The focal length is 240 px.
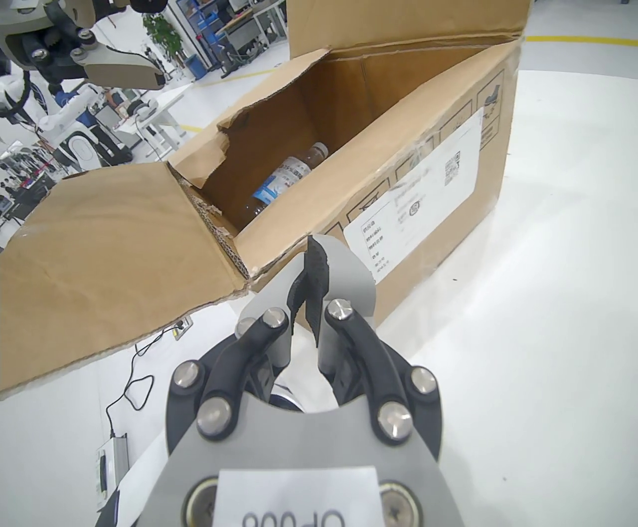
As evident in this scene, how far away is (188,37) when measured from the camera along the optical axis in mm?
4233

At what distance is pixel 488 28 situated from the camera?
145mm

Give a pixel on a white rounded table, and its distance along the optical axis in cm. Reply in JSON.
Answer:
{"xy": [548, 300], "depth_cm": 18.8}

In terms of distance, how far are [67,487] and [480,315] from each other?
6.081 ft

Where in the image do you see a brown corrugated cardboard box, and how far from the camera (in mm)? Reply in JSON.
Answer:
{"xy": [423, 115], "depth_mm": 142}

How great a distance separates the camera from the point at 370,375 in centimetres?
6.5

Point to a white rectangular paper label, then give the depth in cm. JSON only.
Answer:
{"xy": [423, 204], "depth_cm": 17.0}

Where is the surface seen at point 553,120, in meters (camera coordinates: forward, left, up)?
(0.276, -0.316, 0.174)

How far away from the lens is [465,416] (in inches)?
6.85

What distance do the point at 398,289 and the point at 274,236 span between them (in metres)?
0.133

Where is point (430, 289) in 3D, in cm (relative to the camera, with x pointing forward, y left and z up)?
(23.3, -11.9, -3.4)

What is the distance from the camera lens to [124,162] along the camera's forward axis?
384.0 cm

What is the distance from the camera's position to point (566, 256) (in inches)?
7.76

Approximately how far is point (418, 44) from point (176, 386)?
27.4 cm

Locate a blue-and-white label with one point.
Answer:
(284, 180)

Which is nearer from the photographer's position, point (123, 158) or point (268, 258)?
point (268, 258)

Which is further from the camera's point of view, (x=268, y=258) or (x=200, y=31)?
(x=200, y=31)

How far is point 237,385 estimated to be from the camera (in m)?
0.062

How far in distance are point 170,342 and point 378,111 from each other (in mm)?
1403

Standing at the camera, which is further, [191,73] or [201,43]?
[191,73]

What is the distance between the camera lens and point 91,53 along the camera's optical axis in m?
0.139
